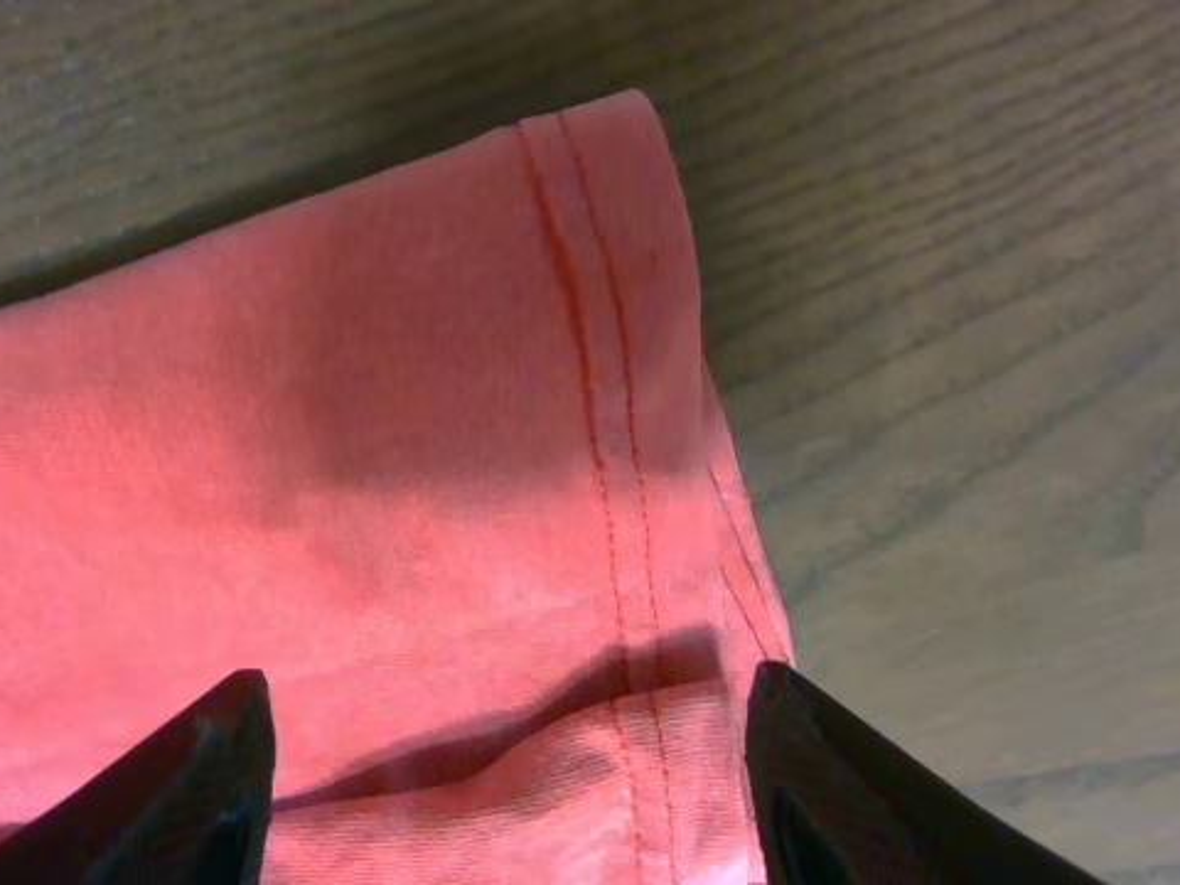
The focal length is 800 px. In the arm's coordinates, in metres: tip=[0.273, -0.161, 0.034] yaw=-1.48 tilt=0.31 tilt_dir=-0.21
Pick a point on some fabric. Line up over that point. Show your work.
Fabric: at (328, 456)
Where the gripper would land: (483, 622)
Error right in the picture ≈ -0.024 m
Error up in the picture ≈ 0.028 m
Picture right, in the arm's axes = (cos(yaw), sin(yaw)) = (cos(-1.48), sin(-1.48)) = (0.091, -0.996)
Picture up, in the arm's axes = (-sin(yaw), cos(yaw)) = (0.996, 0.091)
Move = error right × picture right + error up × picture up = -0.024 × (0.091, -0.996) + 0.028 × (0.996, 0.091) = (0.026, 0.026) m
Goal = tip + move = (0.273, -0.161) + (0.026, 0.026) = (0.299, -0.135) m
Distance to move = √(0.026² + 0.026²) = 0.037 m
Lined up to begin with (within 0.02 m)? 0.037 ≥ 0.02, so no
